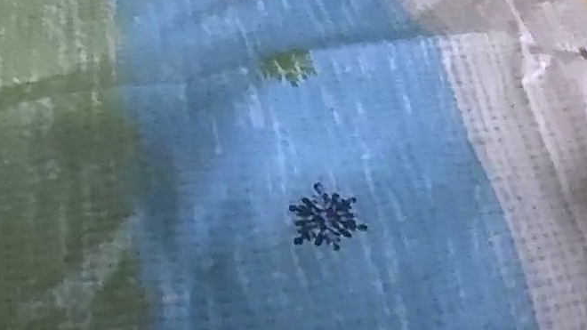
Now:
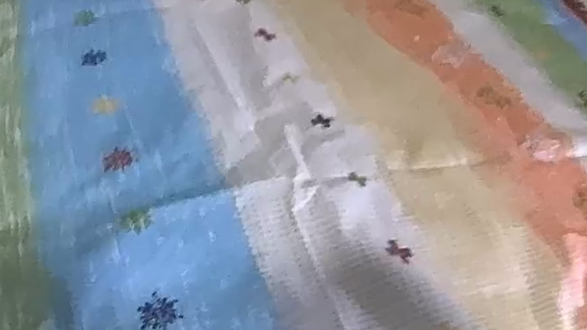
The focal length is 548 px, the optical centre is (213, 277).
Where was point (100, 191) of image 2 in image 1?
[225, 23]
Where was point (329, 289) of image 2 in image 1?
[575, 210]
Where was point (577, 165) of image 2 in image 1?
out of view
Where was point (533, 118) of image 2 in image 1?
out of view
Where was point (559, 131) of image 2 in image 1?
out of view
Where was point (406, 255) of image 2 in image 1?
out of view
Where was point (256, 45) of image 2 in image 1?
out of view
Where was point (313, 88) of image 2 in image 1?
out of view
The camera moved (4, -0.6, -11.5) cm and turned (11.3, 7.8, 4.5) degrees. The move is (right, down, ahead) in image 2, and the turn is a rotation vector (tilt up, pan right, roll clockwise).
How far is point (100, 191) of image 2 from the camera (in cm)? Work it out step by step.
In image 1: (225, 23)
Lens distortion: too large to triangulate
Estimated depth ≈ 32.6 cm
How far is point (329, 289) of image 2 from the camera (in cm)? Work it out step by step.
In image 1: (575, 210)
Lens distortion: too large to triangulate
Estimated depth ≈ 29.2 cm
